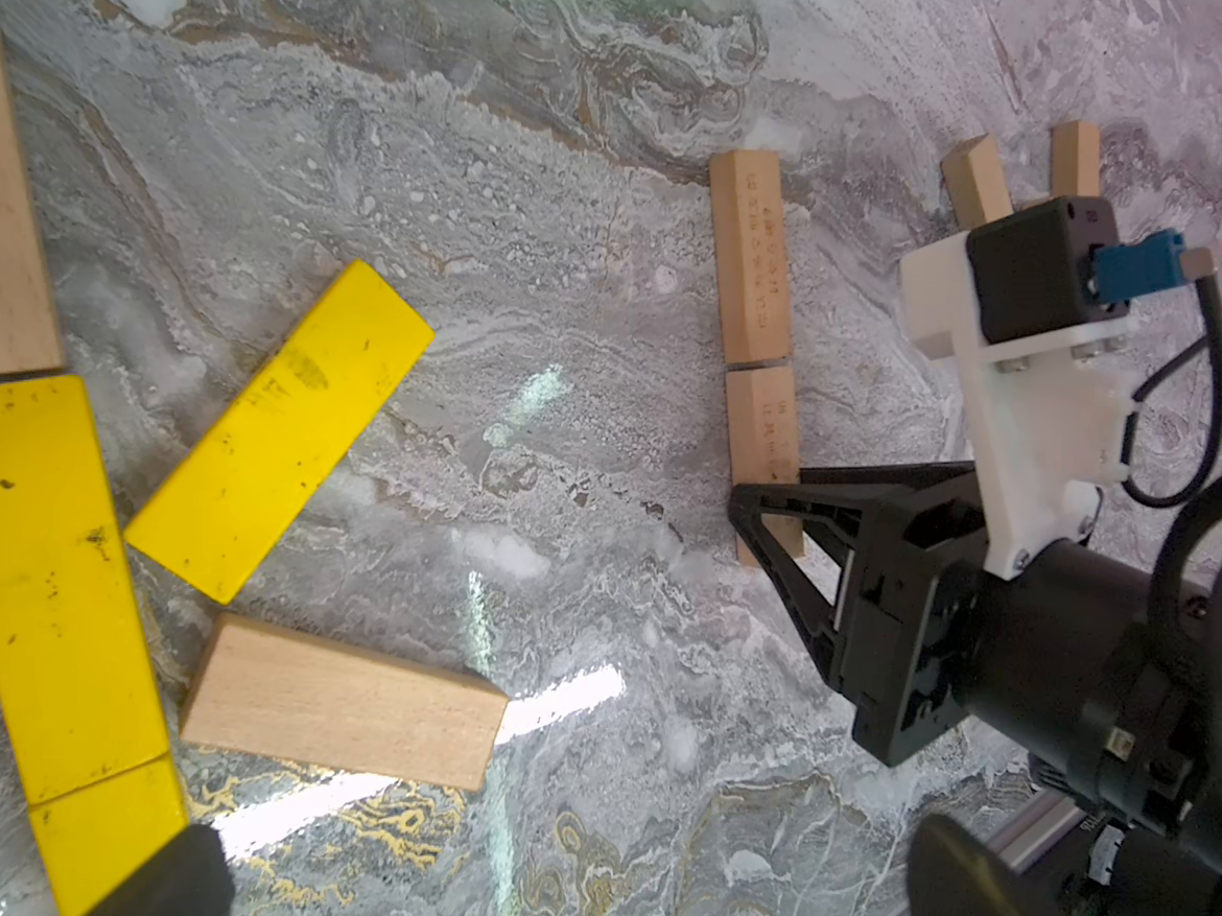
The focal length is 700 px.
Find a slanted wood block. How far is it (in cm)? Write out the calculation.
Position in the image: (347, 700)
Opposite edges: (197, 675), (493, 750)
Size in pixels = √((493 − 197)² + (750 − 675)²) = 305 px
True size ≈ 8.9 cm
Depth = focal length × true size ÷ size in pixels = 700 × 8.9 ÷ 305 = 20.4 cm
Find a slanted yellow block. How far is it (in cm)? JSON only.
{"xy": [281, 428], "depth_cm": 18.6}
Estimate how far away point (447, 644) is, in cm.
22.9
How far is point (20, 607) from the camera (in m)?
0.158
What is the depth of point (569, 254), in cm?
24.5
